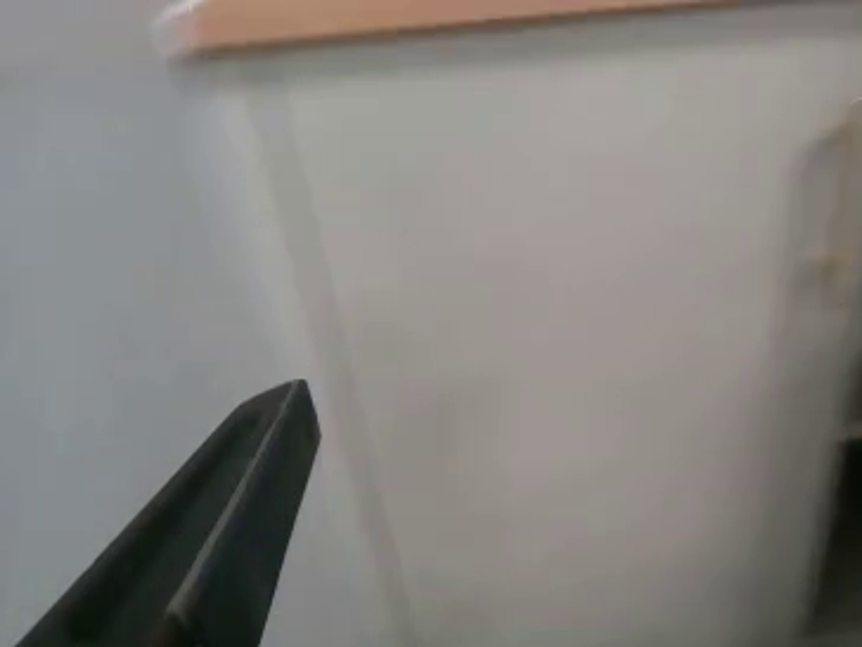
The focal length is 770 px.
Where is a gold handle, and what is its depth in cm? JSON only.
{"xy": [846, 138], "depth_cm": 48.7}
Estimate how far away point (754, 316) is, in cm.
56.8
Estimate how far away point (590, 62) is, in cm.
42.8
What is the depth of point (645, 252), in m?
0.515
